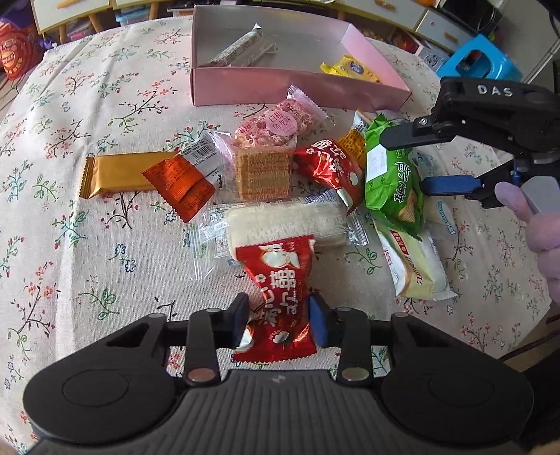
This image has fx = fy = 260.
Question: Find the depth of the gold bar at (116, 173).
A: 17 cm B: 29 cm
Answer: A

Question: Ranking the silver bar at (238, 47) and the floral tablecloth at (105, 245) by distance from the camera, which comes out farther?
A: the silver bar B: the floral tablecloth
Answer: A

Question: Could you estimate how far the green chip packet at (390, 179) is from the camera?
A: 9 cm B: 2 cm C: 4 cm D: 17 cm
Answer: D

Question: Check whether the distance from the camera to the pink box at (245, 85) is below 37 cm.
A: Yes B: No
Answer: A

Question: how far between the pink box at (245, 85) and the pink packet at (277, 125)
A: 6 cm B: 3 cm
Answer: A

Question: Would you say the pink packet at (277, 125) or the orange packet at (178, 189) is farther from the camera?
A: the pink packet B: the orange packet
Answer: A

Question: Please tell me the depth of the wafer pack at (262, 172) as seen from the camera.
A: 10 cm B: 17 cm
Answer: B

